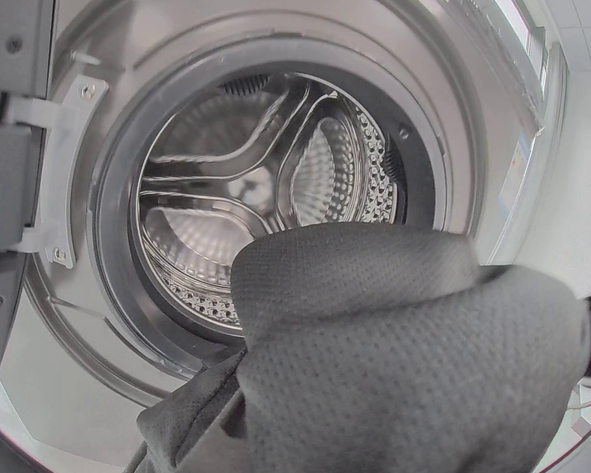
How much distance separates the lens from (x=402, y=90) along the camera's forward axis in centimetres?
15.7

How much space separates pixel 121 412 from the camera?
0.604 ft

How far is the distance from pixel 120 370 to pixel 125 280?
0.359ft

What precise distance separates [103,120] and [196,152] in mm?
290

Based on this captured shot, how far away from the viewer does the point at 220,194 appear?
1.378 feet

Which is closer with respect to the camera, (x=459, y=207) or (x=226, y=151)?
(x=459, y=207)

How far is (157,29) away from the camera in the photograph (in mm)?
100

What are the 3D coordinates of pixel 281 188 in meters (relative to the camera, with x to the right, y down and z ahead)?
(-0.027, -0.093, 0.449)

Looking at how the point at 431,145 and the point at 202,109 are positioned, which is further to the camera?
the point at 202,109

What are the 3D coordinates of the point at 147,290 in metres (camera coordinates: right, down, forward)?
(-0.143, 0.053, 0.202)

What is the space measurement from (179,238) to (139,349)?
0.290m

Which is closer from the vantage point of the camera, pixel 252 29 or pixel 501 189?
pixel 252 29

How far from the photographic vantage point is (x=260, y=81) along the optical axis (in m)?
0.170

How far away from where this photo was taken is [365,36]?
140 mm

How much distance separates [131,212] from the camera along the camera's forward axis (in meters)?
0.178

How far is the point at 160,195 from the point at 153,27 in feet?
1.118

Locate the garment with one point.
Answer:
(404, 368)

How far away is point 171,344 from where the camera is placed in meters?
0.183
